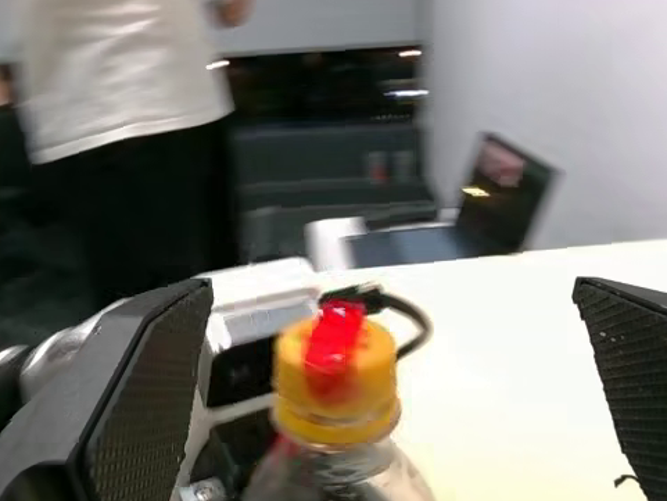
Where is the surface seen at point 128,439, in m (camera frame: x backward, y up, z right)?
(-0.068, -0.024, -0.026)

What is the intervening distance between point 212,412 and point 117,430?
5.95 inches

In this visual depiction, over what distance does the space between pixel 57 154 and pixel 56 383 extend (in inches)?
36.63

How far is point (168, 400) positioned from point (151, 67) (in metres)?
0.907

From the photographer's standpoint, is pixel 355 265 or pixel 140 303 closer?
pixel 140 303

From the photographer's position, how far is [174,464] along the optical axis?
3.38 inches

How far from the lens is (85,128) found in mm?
878

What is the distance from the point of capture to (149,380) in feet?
0.243

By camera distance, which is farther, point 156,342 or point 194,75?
point 194,75

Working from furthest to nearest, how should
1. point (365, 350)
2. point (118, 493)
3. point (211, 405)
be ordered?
1. point (211, 405)
2. point (365, 350)
3. point (118, 493)

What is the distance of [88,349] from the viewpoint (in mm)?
73

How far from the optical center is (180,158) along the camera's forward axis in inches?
35.84

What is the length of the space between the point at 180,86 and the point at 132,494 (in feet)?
2.993

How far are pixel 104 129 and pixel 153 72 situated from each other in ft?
0.397

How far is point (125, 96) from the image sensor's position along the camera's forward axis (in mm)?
880

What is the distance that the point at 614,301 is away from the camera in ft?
0.295

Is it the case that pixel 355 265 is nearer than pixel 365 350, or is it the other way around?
pixel 365 350

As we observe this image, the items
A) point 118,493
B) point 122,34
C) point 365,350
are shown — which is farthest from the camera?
point 122,34

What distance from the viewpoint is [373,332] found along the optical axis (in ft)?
0.457

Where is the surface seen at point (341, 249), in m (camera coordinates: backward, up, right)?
(-1.038, 0.002, 0.017)

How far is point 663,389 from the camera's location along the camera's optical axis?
77mm

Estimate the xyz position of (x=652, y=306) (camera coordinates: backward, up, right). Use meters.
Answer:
(-0.080, -0.008, 0.047)

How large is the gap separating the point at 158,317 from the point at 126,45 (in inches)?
36.11
